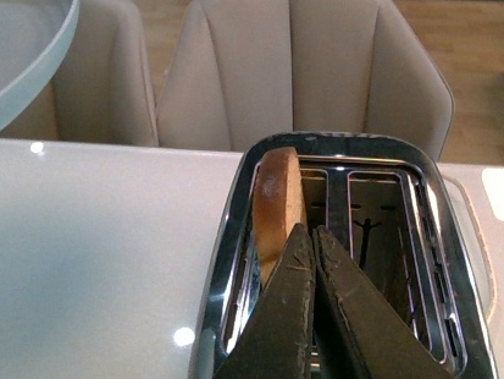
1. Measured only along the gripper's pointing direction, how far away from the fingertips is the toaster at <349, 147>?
Around 24.7 cm to go.
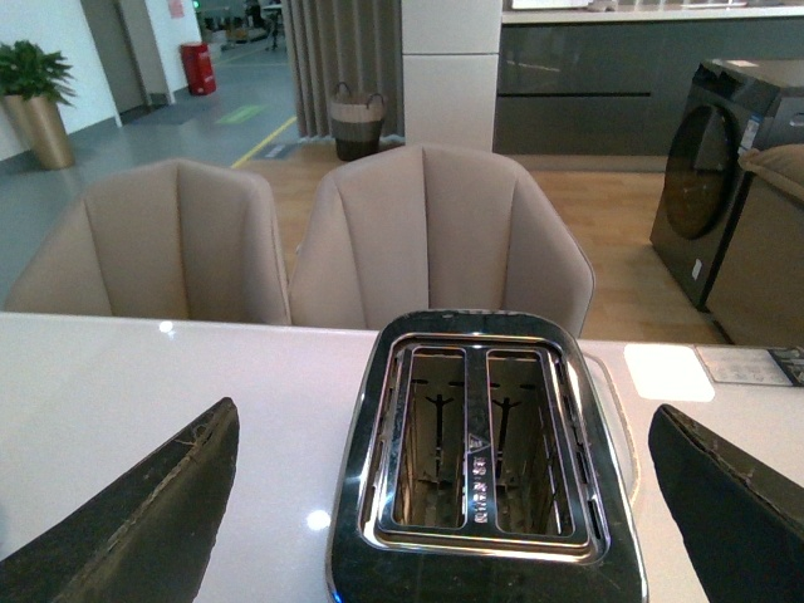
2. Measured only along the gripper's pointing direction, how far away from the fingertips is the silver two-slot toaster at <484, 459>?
Around 12.1 cm to go.
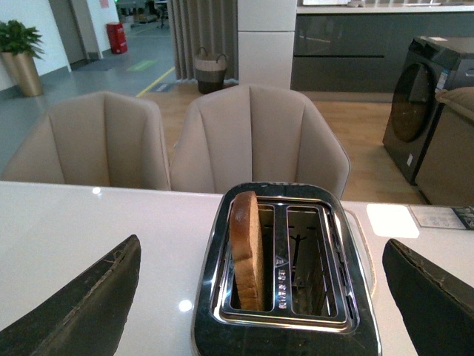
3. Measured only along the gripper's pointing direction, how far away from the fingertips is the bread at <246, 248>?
Around 11.4 cm to go.
